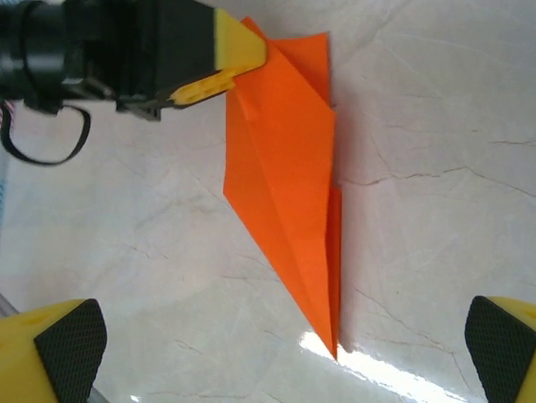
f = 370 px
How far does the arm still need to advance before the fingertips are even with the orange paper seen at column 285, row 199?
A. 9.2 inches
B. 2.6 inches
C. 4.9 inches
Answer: C.
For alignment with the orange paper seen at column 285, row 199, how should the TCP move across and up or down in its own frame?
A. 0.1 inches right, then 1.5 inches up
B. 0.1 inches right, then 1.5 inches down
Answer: B.
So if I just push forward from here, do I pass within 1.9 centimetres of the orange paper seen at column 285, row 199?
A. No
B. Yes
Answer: A.
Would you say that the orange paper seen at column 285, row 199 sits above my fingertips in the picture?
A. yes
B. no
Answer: A.
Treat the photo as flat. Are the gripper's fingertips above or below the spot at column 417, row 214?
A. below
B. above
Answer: A.
